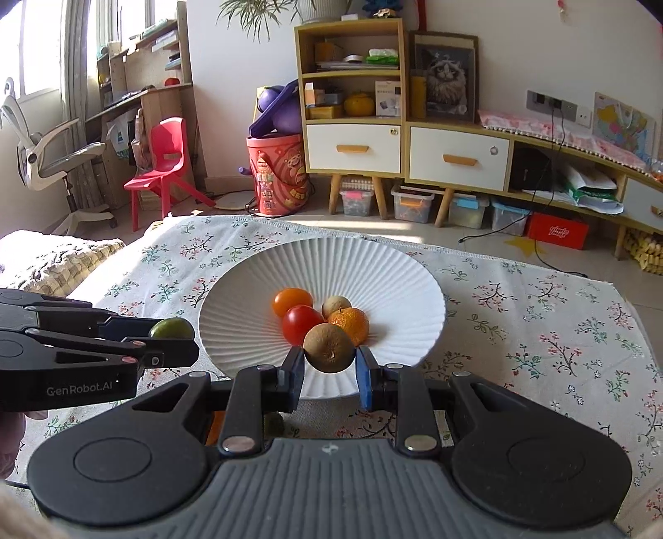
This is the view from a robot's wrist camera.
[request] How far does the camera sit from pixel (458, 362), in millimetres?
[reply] 244 millimetres
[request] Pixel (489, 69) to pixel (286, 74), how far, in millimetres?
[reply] 902 millimetres
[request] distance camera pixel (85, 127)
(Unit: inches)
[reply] 53.8 inches
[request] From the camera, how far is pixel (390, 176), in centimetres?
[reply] 108.8 centimetres
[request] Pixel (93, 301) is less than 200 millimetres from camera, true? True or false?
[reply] False
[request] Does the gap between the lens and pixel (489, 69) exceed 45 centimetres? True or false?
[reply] True
